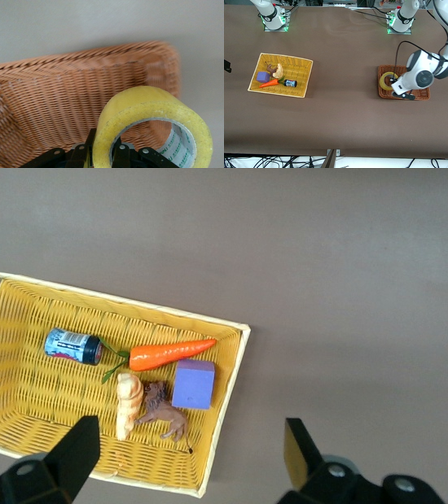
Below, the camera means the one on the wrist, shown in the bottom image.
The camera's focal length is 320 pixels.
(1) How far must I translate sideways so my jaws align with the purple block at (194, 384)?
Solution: Compared with the fingertips, the purple block at (194, 384) sits off to the side by 2.0 cm to the left.
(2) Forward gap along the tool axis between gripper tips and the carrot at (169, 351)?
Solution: In the pointing direction, the distance still to close between the jaws and the carrot at (169, 351) is 34.6 cm.
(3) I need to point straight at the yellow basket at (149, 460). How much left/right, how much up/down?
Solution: To point right at the yellow basket at (149, 460), I need to shift 10.0 cm to the left and 23.9 cm down.
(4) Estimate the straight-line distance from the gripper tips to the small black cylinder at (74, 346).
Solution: The small black cylinder at (74, 346) is located 38.8 cm from the end effector's fingertips.
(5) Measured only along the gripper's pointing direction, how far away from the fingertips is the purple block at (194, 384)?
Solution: Projected onto the approach axis, the distance from the fingertips to the purple block at (194, 384) comes to 31.4 cm.
